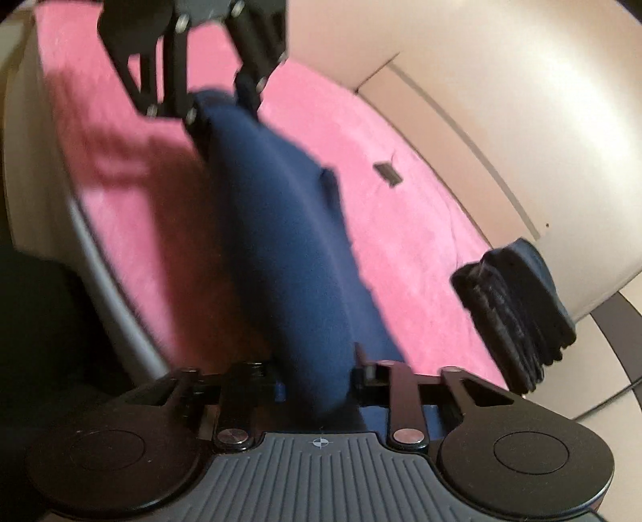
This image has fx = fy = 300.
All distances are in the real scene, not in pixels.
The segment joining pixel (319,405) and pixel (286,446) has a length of 1.6 inches.
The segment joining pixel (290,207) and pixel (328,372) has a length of 2.5 inches.
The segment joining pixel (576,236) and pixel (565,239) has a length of 3.3 inches.
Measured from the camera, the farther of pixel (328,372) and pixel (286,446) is pixel (328,372).
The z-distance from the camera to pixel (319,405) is 3.7 inches.
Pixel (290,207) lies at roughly 4.5 inches from the camera.
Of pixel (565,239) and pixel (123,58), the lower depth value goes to pixel (123,58).
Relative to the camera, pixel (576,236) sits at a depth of 51.5 inches.
